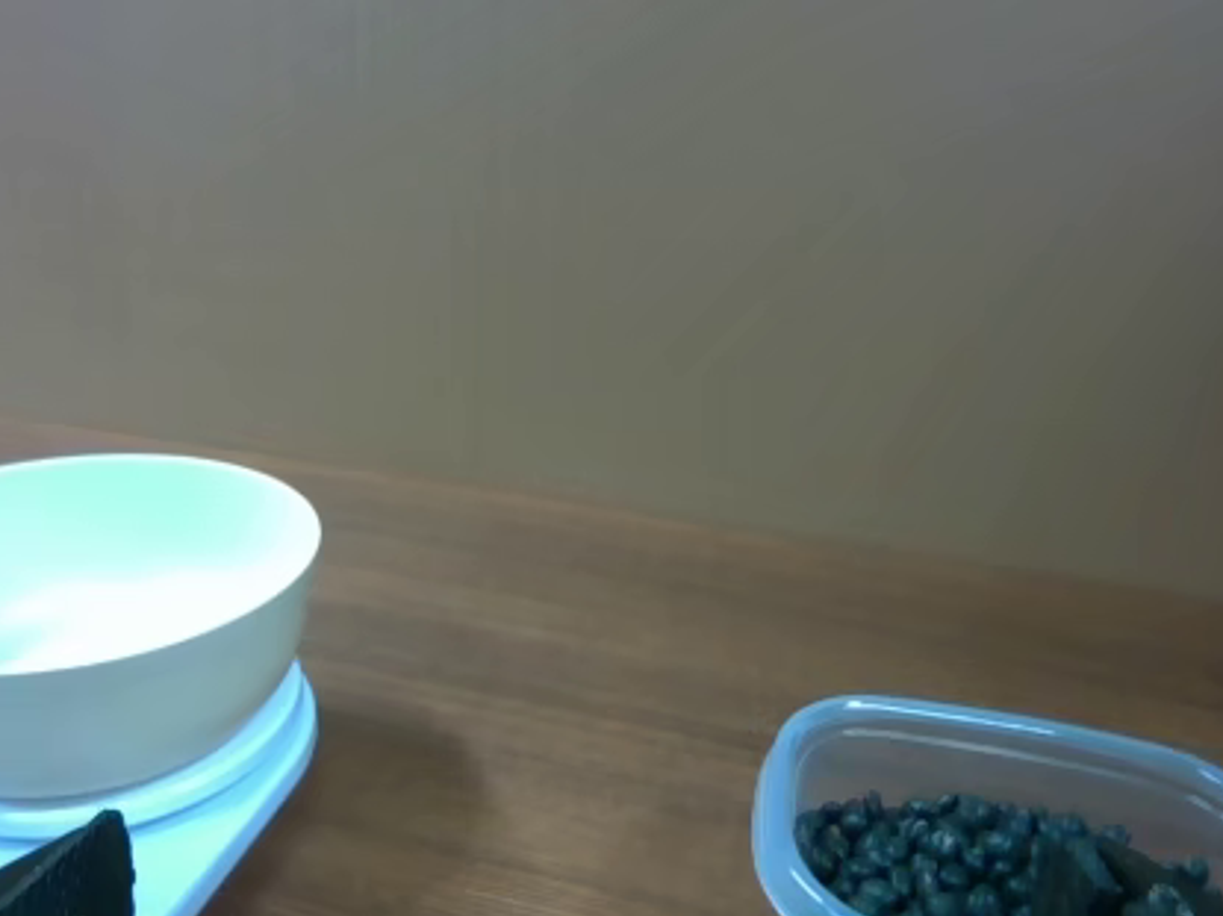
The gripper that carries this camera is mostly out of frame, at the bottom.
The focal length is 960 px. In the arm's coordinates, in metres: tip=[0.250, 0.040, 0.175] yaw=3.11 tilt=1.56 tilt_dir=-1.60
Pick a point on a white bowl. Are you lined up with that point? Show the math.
White bowl: at (39, 617)
Where the gripper would land, going straight down: below the image
Error right in the image ~ -0.220 m
Error up in the image ~ 0.263 m
Image right, in the arm's axes = (cos(yaw), sin(yaw)) = (cos(3.11), sin(3.11)) = (-1.000, 0.032)
Image up, in the arm's axes = (-sin(yaw), cos(yaw)) = (-0.032, -1.000)
Move = error right * image right + error up * image up = -0.220 * (-1.000, 0.032) + 0.263 * (-0.032, -1.000) = (0.212, -0.270) m
New position = tip + move = (0.250, 0.040) + (0.212, -0.270) = (0.462, -0.230) m
Distance to move = sqrt(0.212**2 + (-0.270)**2) = 0.343 m
Lined up (within 0.02 m)? 0.343 >= 0.02, so no
